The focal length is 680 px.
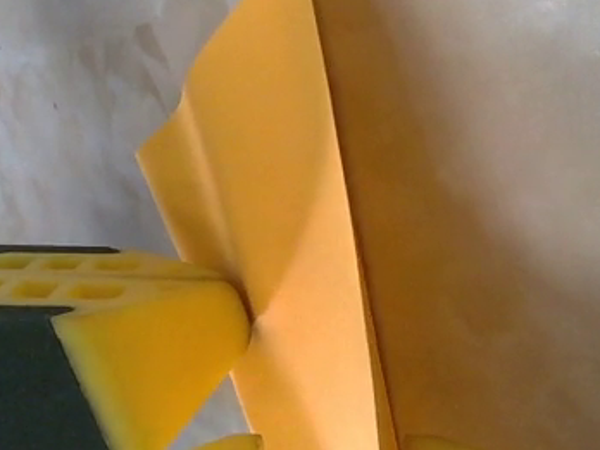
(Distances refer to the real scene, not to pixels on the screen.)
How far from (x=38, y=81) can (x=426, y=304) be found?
0.159 meters

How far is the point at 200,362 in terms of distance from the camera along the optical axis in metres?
0.135

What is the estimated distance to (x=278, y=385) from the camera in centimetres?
14.3

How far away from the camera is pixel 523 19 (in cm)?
7.6

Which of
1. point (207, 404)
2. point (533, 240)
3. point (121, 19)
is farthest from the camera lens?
point (207, 404)

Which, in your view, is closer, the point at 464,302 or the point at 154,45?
the point at 464,302

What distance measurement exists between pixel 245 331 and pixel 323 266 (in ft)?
0.110

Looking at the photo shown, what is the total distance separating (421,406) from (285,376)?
0.119 feet

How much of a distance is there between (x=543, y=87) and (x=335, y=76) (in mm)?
36

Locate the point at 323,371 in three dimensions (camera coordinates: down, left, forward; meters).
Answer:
(0.028, -0.005, 0.129)

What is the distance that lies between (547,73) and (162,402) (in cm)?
9.1

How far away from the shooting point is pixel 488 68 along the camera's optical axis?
8.2 cm

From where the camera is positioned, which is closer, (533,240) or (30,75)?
(533,240)

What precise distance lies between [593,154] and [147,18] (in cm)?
10.4

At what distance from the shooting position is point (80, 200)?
21.7cm

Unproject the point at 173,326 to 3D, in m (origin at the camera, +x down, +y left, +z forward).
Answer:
(0.019, 0.024, 0.131)

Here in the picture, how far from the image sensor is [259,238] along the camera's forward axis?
0.431 feet

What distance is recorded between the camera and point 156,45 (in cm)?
14.7

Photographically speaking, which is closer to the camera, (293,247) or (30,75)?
(293,247)

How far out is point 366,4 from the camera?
95mm

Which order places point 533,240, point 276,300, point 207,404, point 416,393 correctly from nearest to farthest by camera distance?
point 533,240
point 416,393
point 276,300
point 207,404

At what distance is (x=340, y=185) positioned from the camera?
0.108m

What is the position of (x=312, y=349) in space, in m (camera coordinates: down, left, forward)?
(0.023, -0.003, 0.129)
